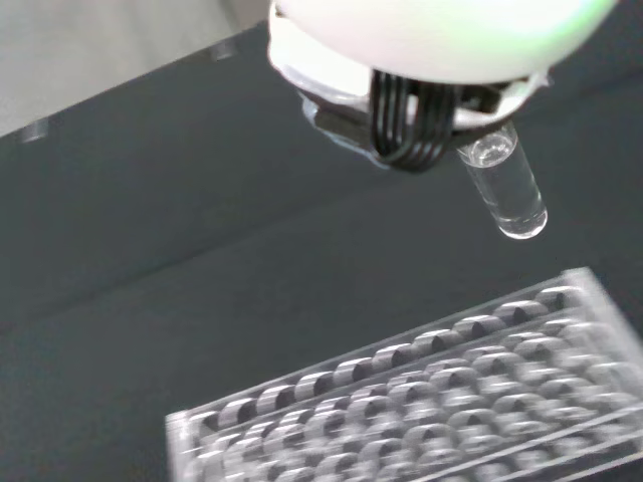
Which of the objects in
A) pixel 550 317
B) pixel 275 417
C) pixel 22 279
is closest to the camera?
pixel 550 317

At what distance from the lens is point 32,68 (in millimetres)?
1405

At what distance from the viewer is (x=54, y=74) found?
4.487ft

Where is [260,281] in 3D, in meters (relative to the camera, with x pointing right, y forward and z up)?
(-0.052, 0.498, -0.032)

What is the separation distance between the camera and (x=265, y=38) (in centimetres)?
73.4

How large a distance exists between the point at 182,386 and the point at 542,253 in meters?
0.278

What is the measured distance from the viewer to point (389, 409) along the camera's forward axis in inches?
15.04

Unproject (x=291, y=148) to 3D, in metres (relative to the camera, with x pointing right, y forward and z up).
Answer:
(-0.031, 0.592, 0.091)

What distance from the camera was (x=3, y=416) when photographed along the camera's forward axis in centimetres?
49.0

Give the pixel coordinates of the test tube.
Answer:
[502, 183]

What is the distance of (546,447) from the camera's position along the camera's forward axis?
347 millimetres

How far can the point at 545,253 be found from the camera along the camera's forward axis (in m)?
0.436

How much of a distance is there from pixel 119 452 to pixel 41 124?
0.482m

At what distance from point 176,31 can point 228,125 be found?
80.1 cm

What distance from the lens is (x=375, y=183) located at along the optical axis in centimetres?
52.9

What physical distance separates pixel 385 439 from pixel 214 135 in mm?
384

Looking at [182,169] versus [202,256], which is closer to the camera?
[202,256]

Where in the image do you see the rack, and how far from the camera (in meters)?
(422, 393), 0.380 meters

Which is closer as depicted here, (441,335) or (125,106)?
(441,335)
